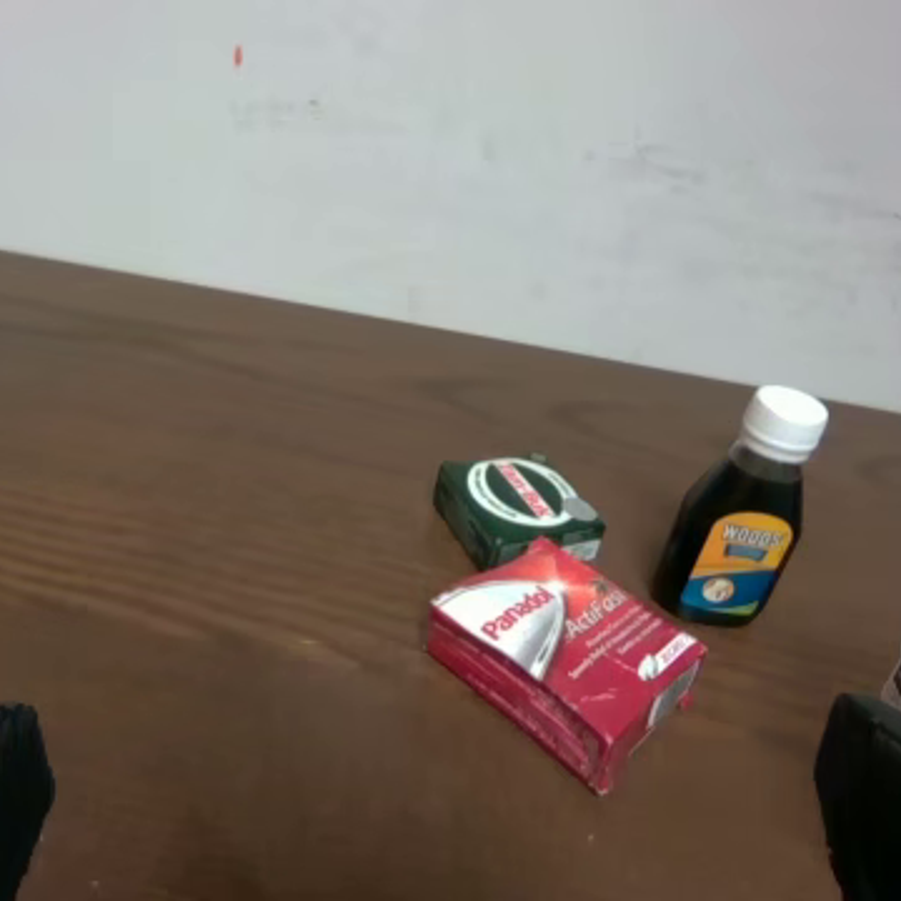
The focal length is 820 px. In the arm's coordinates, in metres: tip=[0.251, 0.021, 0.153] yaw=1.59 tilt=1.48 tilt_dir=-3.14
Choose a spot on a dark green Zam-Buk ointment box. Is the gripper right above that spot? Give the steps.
Dark green Zam-Buk ointment box: at (511, 504)
Spot straight below the gripper: below the picture
Gap right in the picture ≈ 0.069 m
Gap up in the picture ≈ 0.255 m
Picture right, in the arm's axes = (cos(yaw), sin(yaw)) = (cos(1.59), sin(1.59)) = (-0.019, 1.000)
Picture up, in the arm's axes = (-sin(yaw), cos(yaw)) = (-1.000, -0.019)
Move = gap right × picture right + gap up × picture up = 0.069 × (-0.019, 1.000) + 0.255 × (-1.000, -0.019) = (-0.256, 0.064) m
New position = tip + move = (0.251, 0.021) + (-0.256, 0.064) = (-0.005, 0.085) m
Length of the move = √((-0.256)² + 0.064²) = 0.264 m
Lined up (within 0.02 m)? 0.264 ≥ 0.02, so no
